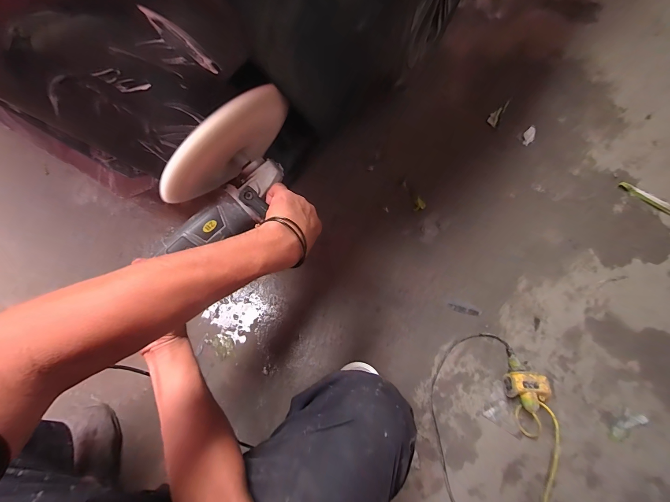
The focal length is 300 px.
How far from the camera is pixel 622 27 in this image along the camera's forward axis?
3.374 feet

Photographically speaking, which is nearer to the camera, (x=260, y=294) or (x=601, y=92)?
(x=260, y=294)

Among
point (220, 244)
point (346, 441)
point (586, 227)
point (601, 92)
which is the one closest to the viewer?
point (220, 244)

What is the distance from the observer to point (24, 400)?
0.197 meters

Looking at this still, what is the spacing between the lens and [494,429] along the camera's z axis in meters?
0.672

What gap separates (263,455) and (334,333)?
1.235 ft

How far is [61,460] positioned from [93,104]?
65.4 centimetres

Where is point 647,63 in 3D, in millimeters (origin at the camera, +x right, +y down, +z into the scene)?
(1053, -632, 995)

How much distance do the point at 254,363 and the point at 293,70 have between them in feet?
2.315

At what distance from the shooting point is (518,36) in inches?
40.13

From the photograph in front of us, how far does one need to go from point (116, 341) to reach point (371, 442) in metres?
0.294

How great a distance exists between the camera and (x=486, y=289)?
0.780 meters

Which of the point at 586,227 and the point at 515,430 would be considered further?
the point at 586,227

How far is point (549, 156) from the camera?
0.886 metres

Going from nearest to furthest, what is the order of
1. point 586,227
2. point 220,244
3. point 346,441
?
point 220,244 < point 346,441 < point 586,227

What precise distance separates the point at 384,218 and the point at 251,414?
61.0 cm

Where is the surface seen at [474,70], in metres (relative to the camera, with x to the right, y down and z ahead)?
(0.459, -0.592, 0.969)

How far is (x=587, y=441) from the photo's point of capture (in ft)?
2.185

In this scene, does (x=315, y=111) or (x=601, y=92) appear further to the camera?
(x=601, y=92)

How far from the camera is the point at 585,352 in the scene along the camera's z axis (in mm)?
714

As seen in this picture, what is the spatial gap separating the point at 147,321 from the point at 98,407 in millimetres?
687

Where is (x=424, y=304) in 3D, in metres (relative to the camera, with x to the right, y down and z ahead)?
(0.234, 0.139, 0.771)

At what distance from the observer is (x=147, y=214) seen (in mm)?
891
